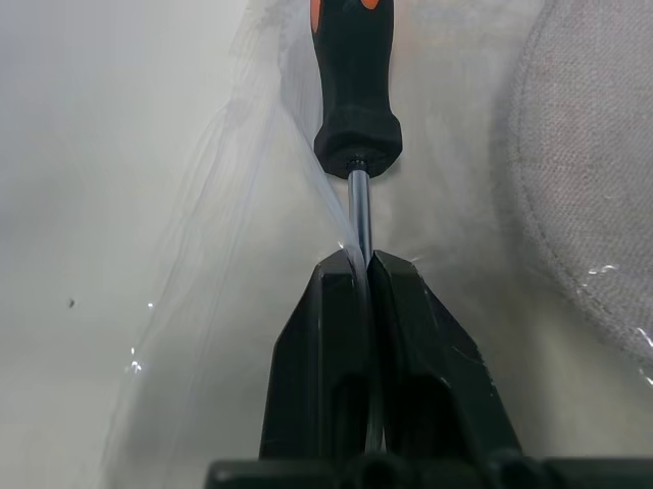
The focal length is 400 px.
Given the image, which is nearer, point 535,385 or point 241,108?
point 535,385

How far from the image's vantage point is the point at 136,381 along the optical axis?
0.09 m

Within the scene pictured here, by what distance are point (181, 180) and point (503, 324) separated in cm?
9.4

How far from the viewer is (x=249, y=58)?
0.13m

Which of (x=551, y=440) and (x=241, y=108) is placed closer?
(x=551, y=440)

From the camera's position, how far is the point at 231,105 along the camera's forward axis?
12.2 cm

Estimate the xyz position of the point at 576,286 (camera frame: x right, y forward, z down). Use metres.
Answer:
(0.051, 0.081, 0.008)

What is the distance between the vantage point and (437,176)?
0.373ft

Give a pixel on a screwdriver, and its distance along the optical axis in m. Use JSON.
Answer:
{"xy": [352, 87], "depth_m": 0.106}

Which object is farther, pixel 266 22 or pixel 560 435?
pixel 266 22

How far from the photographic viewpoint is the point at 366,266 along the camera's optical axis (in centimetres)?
9.3

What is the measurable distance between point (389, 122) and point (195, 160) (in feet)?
0.18

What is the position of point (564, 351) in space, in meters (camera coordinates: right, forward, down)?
(0.053, 0.089, 0.024)

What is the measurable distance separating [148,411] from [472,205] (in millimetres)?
94

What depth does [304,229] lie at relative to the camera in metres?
0.11

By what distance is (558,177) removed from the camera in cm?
9.2

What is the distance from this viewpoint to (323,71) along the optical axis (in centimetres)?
11.2
